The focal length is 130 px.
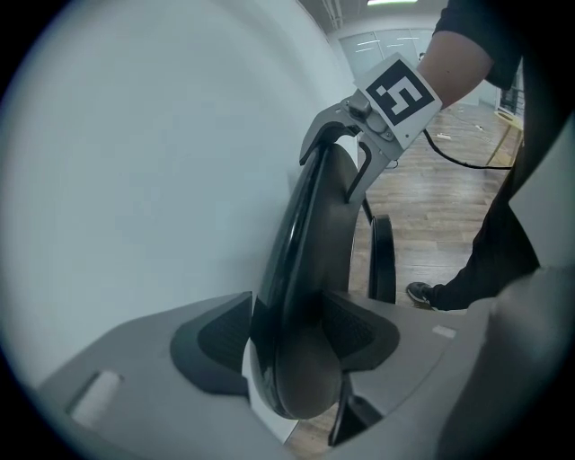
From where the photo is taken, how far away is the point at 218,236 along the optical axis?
15.7 centimetres

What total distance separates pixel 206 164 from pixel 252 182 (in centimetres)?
7.4

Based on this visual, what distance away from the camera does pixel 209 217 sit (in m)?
0.147

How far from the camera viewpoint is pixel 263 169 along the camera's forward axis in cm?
21.4

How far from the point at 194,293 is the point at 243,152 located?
19.6 cm

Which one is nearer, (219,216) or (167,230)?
(167,230)

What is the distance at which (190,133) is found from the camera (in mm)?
117

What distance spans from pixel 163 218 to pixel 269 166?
17.7 centimetres

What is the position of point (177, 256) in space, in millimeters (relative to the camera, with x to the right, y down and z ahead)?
(-111, 31, 116)

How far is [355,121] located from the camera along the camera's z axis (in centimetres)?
15.0

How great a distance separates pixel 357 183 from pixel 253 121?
19.3 cm

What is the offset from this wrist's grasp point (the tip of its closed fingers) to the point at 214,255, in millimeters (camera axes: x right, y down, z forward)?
(-95, -18, 41)

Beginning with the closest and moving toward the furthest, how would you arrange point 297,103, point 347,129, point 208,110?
1. point 208,110
2. point 347,129
3. point 297,103

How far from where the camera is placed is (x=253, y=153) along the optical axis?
194 mm

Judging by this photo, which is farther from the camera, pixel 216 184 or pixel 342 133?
pixel 342 133

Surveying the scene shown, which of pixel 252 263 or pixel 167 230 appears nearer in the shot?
pixel 167 230

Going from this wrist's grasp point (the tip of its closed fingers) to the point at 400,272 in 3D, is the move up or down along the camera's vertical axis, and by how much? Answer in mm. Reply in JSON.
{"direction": "down", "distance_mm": 251}

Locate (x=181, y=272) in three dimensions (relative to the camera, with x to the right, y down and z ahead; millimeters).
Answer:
(-110, 48, 118)

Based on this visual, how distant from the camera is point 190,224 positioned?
128 millimetres

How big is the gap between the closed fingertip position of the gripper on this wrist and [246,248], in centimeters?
10.8

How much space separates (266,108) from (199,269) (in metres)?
0.288

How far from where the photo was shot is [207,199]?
0.472 ft

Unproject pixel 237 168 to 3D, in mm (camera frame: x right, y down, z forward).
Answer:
(-67, -81, 174)

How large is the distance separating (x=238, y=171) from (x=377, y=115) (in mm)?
198

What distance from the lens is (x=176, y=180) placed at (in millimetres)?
114

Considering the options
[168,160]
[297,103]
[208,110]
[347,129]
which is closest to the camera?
[168,160]

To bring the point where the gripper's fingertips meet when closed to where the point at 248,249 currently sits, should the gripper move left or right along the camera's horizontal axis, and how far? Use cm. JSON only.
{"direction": "left", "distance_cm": 6.4}
